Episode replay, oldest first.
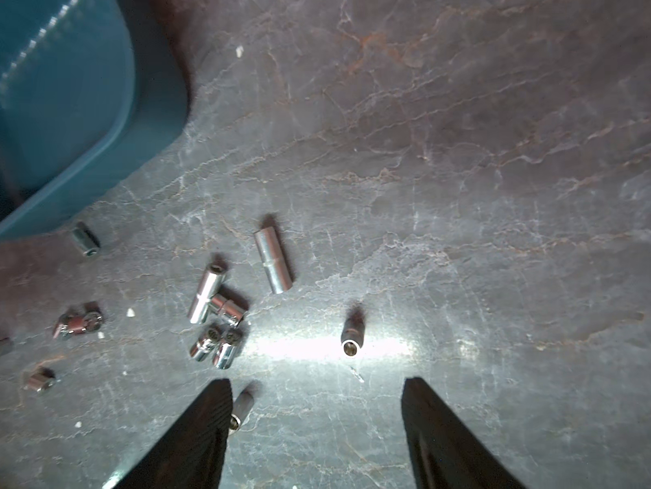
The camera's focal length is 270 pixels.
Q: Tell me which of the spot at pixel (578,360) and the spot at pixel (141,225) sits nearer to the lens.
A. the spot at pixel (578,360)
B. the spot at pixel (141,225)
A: A. the spot at pixel (578,360)
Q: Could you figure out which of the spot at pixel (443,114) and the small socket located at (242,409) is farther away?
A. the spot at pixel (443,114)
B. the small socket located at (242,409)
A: B. the small socket located at (242,409)
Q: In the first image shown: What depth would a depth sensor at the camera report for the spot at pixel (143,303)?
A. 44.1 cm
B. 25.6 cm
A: B. 25.6 cm
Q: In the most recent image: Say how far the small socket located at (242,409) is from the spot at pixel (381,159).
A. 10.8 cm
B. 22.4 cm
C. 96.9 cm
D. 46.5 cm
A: B. 22.4 cm
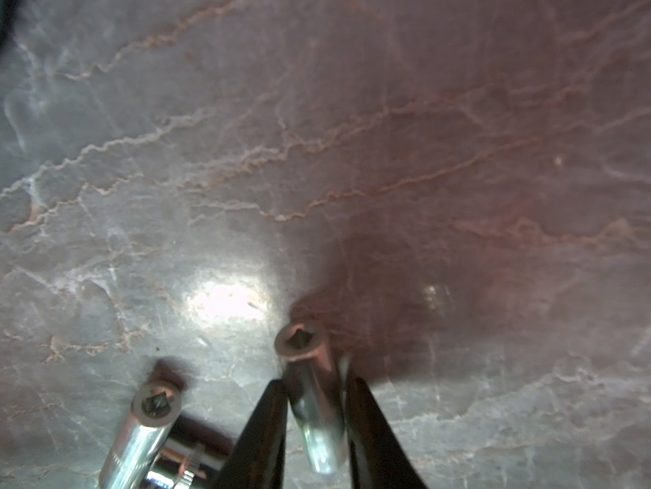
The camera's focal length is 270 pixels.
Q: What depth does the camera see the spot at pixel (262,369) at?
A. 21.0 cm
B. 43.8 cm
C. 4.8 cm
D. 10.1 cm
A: D. 10.1 cm
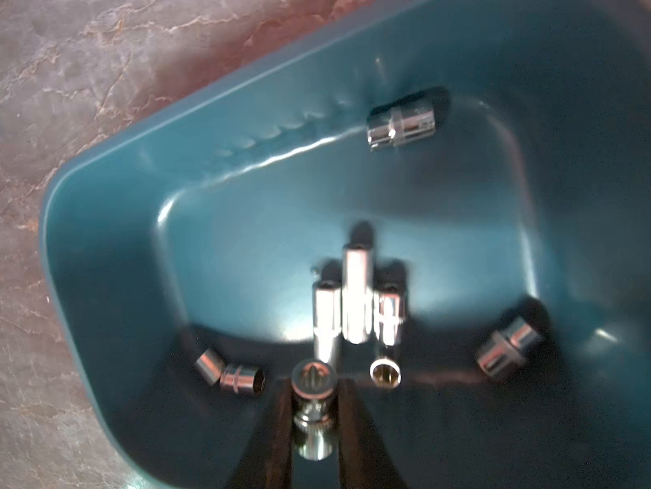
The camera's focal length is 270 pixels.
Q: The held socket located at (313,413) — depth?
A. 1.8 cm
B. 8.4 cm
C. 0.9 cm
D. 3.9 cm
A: B. 8.4 cm
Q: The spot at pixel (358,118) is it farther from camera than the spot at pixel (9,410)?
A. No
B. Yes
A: A. No
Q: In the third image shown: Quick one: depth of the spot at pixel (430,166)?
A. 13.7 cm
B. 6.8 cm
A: A. 13.7 cm
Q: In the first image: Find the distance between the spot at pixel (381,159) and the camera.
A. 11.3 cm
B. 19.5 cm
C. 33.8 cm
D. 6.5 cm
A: B. 19.5 cm
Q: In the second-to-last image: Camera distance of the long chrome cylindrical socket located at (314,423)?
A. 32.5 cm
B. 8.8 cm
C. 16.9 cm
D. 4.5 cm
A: B. 8.8 cm
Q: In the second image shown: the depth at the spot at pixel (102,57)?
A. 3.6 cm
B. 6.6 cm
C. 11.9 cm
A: B. 6.6 cm
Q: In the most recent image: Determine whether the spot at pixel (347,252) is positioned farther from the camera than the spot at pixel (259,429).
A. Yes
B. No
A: A. Yes
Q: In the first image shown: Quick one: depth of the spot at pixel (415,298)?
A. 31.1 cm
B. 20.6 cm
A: B. 20.6 cm
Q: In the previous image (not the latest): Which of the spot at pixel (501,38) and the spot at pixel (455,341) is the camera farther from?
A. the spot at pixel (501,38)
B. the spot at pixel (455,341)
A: B. the spot at pixel (455,341)
